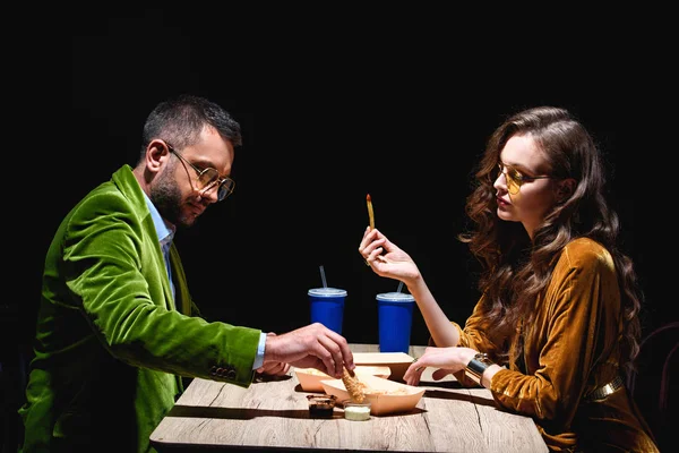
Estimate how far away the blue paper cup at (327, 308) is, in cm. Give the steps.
Edges: (337, 288), (338, 333)
Actual size ≈ 15.8 cm
Size in the image = √((338 − 337)² + (333 − 288)²) = 45 px
Focal length ≈ 780 px
Distance = focal length × actual size ÷ size in the image = 780 × 15.8 ÷ 45 = 273.9 cm
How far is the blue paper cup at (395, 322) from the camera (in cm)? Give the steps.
Edges: (396, 292), (393, 352)
Actual size ≈ 21.9 cm
Size in the image = √((396 − 393)² + (352 − 292)²) = 60 px
Distance = focal length × actual size ÷ size in the image = 780 × 21.9 ÷ 60 = 284.7 cm
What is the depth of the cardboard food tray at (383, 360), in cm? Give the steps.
Edges: (353, 360), (414, 361)
Actual size ≈ 19.2 cm
Size in the image = √((414 − 353)² + (361 − 360)²) = 61 px
Distance = focal length × actual size ÷ size in the image = 780 × 19.2 ÷ 61 = 245.5 cm
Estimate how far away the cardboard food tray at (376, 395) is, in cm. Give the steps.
Edges: (321, 382), (417, 405)
Actual size ≈ 26.6 cm
Size in the image = √((417 − 321)² + (405 − 382)²) = 99 px
Distance = focal length × actual size ÷ size in the image = 780 × 26.6 ÷ 99 = 209.6 cm
